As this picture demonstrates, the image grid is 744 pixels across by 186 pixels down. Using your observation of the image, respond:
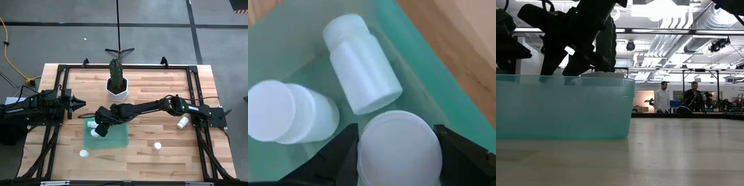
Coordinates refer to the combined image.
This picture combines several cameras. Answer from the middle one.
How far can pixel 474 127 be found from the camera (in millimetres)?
175

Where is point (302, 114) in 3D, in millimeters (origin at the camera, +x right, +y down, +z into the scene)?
(-41, 13, 137)

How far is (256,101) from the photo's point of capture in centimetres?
13.4

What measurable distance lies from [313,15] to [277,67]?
64mm

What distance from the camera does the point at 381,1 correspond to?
0.558 ft

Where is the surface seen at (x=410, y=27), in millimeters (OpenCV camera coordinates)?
(34, -57, 198)

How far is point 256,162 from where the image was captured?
0.205m

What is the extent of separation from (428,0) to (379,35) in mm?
55

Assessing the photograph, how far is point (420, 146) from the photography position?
0.299 feet

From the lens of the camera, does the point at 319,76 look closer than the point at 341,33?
No

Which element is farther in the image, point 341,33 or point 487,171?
point 341,33

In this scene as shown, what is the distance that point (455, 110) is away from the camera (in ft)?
0.589

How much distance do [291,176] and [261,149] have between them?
167mm

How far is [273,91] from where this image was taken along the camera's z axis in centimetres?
13.4

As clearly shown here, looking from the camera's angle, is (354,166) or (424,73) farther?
(424,73)

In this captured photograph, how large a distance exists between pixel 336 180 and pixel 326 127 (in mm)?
113

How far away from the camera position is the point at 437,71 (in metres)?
0.188
